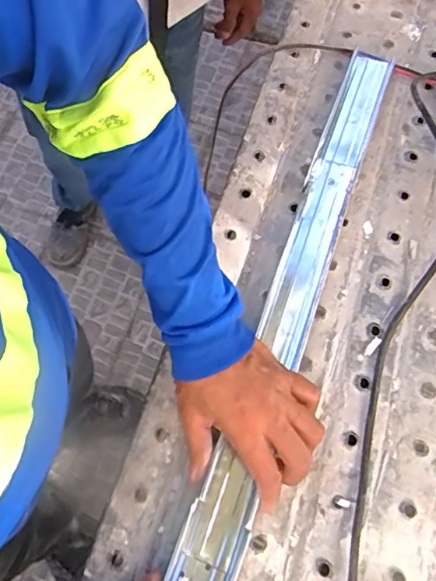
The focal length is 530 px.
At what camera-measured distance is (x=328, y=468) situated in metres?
0.473

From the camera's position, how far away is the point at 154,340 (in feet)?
4.582

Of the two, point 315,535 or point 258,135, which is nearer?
point 315,535

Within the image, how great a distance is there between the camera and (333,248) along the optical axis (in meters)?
0.505

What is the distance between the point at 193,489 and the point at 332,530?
11.5 centimetres

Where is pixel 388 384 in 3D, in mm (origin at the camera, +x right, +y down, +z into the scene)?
(151, 79, 496)

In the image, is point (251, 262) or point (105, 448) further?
point (105, 448)

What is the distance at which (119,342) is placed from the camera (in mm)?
1395

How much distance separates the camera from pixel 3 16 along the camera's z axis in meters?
0.237

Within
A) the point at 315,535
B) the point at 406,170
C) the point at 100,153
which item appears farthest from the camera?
the point at 406,170

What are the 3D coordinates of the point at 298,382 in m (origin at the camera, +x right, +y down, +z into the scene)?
(0.065, 0.073, 0.458)

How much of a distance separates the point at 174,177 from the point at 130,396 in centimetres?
100.2

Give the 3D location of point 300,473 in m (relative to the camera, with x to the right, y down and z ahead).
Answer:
(0.061, 0.135, 0.428)

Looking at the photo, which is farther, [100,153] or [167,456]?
[167,456]

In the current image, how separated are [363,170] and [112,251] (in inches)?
39.74

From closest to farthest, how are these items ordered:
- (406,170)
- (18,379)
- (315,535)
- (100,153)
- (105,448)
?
(18,379)
(100,153)
(315,535)
(406,170)
(105,448)

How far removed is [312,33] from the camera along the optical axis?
61.5cm

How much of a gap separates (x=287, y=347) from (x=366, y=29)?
1.333 ft

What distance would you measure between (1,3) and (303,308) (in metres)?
0.358

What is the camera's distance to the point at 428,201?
0.551 m

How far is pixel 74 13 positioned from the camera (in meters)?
0.265

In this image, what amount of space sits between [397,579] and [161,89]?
413mm

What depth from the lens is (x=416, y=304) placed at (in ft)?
1.694
